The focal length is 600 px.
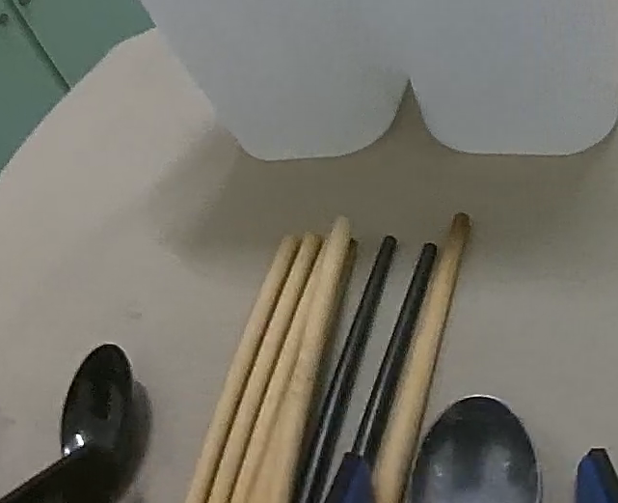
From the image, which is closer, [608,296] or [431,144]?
[608,296]

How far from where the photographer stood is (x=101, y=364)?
171 millimetres

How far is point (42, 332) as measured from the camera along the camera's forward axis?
228 mm

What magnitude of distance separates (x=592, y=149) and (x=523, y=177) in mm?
25

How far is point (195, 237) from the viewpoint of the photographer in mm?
218

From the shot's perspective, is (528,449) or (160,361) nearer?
(528,449)

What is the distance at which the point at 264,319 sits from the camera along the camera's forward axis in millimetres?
178

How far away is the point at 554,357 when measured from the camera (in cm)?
13.2

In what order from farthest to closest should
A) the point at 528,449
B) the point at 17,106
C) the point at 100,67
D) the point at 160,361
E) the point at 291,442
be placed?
the point at 17,106, the point at 100,67, the point at 160,361, the point at 291,442, the point at 528,449

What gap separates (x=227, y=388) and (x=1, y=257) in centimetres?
19.3

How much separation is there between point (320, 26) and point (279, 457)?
0.389 ft

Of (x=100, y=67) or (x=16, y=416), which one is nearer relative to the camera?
(x=16, y=416)

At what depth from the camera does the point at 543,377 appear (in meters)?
0.130

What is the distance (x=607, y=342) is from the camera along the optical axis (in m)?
0.128

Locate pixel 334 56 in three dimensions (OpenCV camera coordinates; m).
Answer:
(0.005, -0.060, 0.176)

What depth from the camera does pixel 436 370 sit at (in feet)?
0.474

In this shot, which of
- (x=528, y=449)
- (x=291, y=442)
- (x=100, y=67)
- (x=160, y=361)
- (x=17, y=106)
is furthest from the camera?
(x=17, y=106)

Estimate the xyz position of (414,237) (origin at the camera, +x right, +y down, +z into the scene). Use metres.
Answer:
(0.031, -0.004, 0.175)

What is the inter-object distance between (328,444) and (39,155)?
0.293 metres

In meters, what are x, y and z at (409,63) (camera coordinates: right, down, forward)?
(0.027, -0.055, 0.167)

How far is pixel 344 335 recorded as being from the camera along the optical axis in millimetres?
164

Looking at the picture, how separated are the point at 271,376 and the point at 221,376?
0.018 meters

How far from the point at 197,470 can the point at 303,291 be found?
2.42 inches
